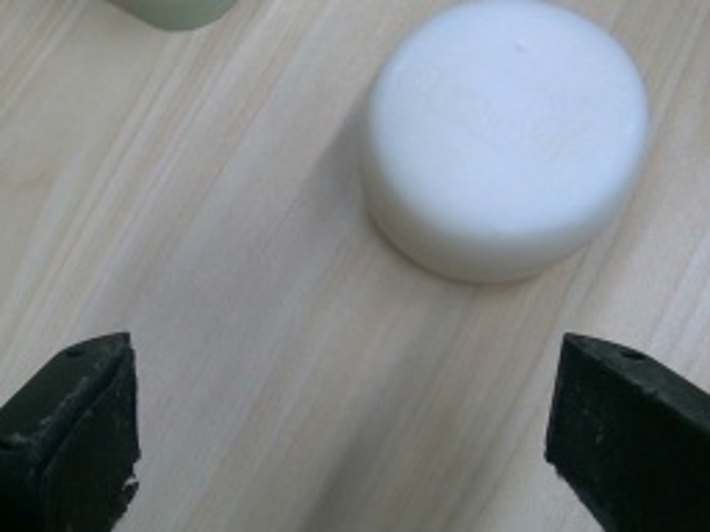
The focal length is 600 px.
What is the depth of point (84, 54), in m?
0.197
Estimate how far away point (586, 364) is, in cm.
8.9
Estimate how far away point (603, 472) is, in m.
0.087
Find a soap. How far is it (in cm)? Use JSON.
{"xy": [506, 131], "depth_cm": 13.4}
